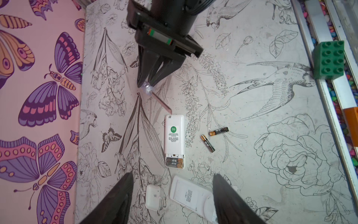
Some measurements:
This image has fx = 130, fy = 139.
Query: Looking at the small white cover at (x=153, y=198), how wide is it? Give it in m. Just the number.
Result: 0.04
Query: How far off is the white remote control at (x=174, y=135) from whoever took this picture? Give it in m. Just the number.
Result: 0.33
